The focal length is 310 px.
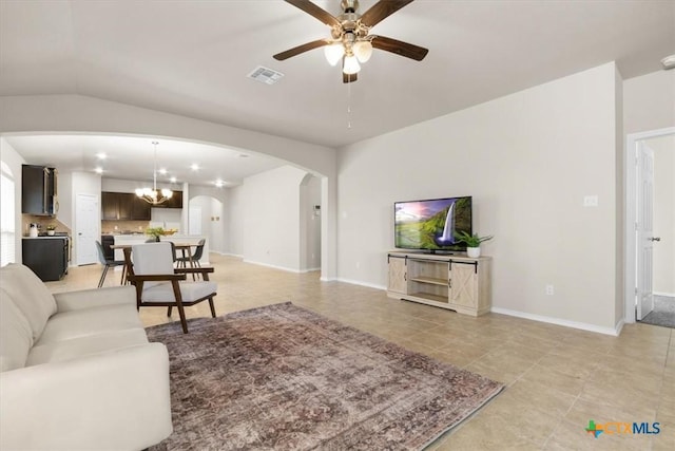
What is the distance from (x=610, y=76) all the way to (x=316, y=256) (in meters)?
6.62

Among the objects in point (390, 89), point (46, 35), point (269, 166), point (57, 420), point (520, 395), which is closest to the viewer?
point (57, 420)

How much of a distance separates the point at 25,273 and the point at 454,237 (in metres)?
4.33

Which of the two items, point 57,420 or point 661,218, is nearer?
point 57,420

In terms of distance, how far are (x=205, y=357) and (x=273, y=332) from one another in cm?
78

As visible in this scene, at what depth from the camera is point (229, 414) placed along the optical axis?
72.5 inches

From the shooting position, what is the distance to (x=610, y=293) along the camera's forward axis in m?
3.17

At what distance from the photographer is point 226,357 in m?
2.64

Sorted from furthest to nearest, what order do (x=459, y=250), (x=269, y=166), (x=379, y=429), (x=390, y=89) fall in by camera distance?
1. (x=269, y=166)
2. (x=459, y=250)
3. (x=390, y=89)
4. (x=379, y=429)

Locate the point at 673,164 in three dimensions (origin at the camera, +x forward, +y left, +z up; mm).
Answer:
(4715, -5170, 941)

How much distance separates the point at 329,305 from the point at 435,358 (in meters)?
2.03

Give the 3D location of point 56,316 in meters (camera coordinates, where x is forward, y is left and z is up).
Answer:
(2.32, 2.13, -0.69)

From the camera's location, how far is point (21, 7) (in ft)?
7.24

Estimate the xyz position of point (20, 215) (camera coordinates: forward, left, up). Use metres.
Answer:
(6.20, 6.41, 0.19)

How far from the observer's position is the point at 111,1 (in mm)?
2207

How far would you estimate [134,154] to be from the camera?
6949 mm

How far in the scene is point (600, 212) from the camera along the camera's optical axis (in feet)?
10.6

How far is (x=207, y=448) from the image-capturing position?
155 cm

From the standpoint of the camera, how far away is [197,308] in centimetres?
428

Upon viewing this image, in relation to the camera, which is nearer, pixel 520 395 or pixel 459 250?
pixel 520 395

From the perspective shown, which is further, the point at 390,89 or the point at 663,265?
the point at 663,265

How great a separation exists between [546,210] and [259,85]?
367 cm

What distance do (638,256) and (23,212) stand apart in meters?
10.5
